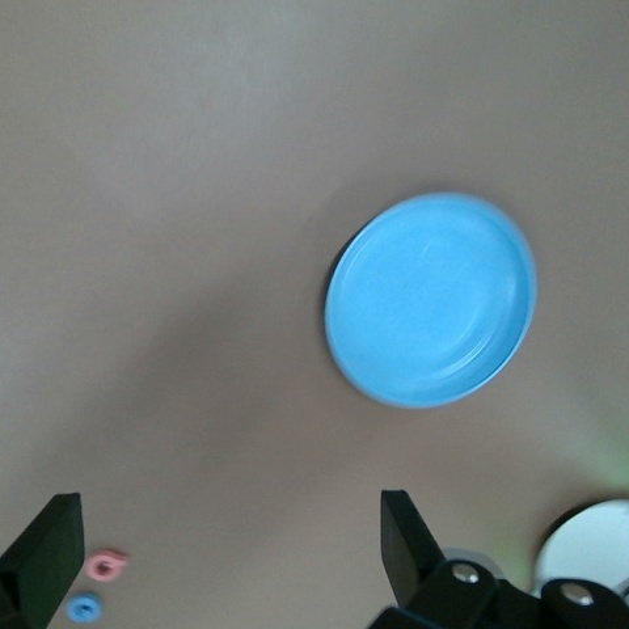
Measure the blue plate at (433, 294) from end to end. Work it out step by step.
Physical size ≈ 20.2 cm
Edge pixels: (350, 381), (510, 221)
Size in the image = √((510 - 350)² + (381 - 221)²) = 226 px
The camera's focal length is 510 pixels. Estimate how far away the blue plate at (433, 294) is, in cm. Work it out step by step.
Depth = focal length × physical size / size in the image = 510 × 20.2 / 226 = 45.6 cm
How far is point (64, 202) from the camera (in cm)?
42.8
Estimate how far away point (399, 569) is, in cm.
13.0
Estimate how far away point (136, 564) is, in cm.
53.0
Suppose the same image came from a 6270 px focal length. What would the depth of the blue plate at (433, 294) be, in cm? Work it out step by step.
Depth = focal length × physical size / size in the image = 6270 × 20.2 / 226 = 560.4 cm
